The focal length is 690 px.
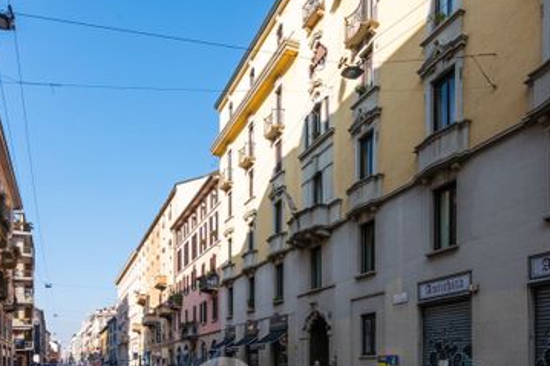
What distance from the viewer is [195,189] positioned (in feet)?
221

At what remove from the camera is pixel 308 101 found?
32998 millimetres

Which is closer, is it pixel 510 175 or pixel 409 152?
pixel 510 175

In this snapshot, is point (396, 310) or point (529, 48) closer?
point (529, 48)

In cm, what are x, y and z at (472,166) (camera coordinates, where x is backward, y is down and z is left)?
(-1843, -46, -540)

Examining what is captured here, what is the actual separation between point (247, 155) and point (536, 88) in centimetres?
2788

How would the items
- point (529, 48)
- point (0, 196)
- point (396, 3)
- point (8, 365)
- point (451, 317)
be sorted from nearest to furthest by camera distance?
point (529, 48), point (451, 317), point (396, 3), point (0, 196), point (8, 365)

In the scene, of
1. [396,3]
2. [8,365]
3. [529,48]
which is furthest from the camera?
[8,365]

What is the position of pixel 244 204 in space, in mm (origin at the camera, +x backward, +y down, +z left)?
(-42702, 1341, 1836)

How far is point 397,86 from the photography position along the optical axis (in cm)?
2351

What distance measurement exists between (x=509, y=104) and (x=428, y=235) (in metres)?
5.31

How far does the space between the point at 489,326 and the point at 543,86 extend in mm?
6139

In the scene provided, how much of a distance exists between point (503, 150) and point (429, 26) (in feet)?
19.8

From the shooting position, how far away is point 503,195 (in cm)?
1698

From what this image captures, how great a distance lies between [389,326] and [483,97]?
875cm

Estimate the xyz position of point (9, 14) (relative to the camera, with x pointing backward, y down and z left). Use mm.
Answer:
(-15604, -3628, 5692)

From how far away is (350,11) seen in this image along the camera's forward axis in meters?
28.5

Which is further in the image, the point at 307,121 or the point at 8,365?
the point at 8,365

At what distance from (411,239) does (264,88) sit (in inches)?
779

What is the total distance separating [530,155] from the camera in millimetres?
15958

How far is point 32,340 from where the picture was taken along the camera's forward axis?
8035 cm

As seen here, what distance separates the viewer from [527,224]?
15861 millimetres

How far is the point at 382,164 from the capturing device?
80.1 ft
